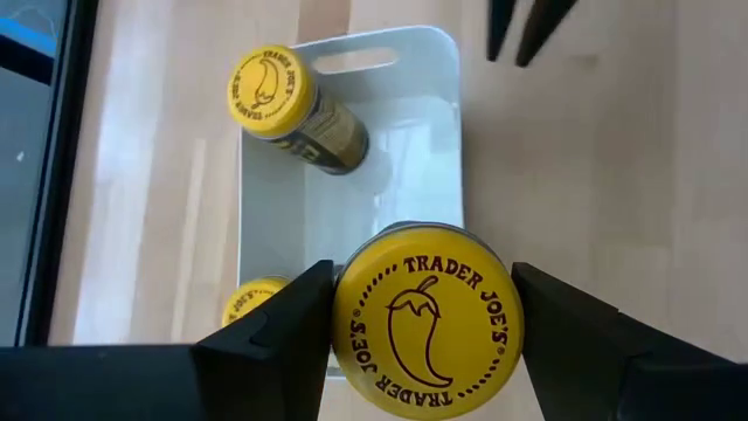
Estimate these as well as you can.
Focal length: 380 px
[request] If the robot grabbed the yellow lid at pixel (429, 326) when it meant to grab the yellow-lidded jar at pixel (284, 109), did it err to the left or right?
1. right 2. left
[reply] 1
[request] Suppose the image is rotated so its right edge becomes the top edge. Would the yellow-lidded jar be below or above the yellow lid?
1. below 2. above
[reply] 1
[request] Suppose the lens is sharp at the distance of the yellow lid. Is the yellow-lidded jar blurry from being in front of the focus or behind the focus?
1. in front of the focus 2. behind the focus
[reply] 2
